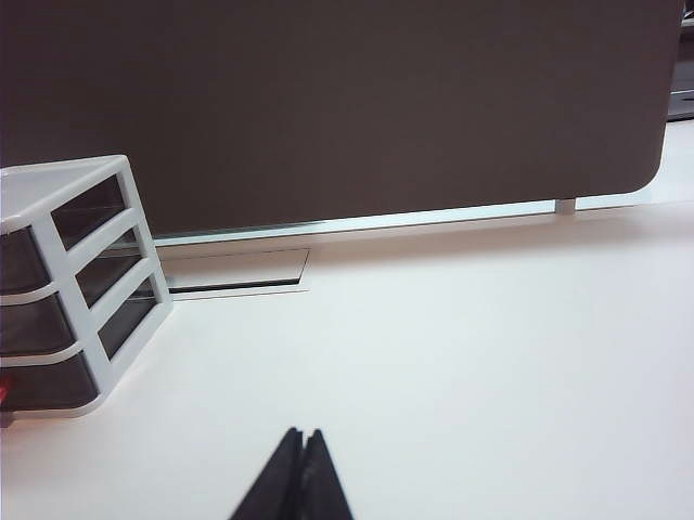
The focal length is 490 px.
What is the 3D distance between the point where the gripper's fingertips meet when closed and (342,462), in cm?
22.7

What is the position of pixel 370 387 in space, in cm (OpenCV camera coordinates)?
(1.3, 9.5, 36.4)

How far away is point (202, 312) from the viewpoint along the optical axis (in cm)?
49.3

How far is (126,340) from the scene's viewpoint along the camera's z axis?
0.431m

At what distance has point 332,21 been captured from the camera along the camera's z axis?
500mm

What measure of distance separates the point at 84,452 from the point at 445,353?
0.878 feet

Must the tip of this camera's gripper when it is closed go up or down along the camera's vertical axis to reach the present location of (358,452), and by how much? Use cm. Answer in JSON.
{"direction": "down", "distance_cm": 8.4}

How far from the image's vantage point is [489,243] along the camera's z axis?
1.861ft

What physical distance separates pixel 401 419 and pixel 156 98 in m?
0.435

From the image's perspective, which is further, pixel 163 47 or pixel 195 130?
pixel 195 130

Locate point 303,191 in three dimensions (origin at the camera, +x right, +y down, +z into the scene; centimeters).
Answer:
(-6.1, -8.2, 59.9)

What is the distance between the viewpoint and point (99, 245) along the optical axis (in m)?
0.395

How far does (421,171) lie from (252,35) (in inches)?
9.26

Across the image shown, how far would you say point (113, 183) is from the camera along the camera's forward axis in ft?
1.418

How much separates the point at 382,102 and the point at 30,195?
0.345m

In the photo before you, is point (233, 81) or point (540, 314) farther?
point (233, 81)

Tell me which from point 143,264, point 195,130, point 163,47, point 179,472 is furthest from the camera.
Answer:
point 195,130

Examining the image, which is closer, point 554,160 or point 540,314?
point 540,314

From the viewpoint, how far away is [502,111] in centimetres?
54.2

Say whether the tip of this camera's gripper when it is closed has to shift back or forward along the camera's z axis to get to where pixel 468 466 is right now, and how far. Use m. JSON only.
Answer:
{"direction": "forward", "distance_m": 0.195}

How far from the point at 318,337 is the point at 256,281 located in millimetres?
144

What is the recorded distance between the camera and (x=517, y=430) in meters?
0.312

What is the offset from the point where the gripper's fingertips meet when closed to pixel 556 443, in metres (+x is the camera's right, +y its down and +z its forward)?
(0.132, 0.075, 0.204)

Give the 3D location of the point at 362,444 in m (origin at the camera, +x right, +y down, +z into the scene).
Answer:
(0.006, 0.119, 0.315)

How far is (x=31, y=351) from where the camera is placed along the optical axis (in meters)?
0.351

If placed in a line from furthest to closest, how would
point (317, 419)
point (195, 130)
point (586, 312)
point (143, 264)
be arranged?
point (195, 130) > point (143, 264) > point (586, 312) > point (317, 419)

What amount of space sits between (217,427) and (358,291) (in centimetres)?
20.1
